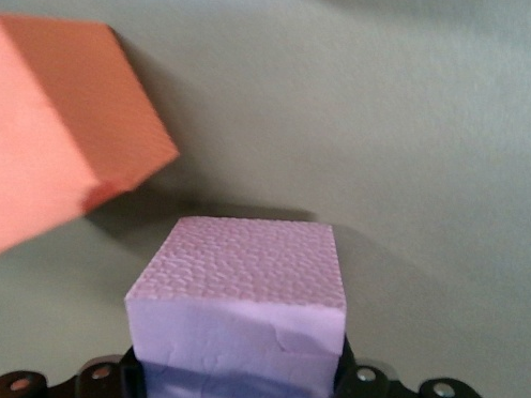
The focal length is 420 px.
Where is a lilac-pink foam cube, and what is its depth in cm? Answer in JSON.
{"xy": [238, 305], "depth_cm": 10.7}
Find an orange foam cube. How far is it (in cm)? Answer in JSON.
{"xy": [45, 127], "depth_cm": 11.7}
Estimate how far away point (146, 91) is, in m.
0.170
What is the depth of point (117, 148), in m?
0.135
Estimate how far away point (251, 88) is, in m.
0.164
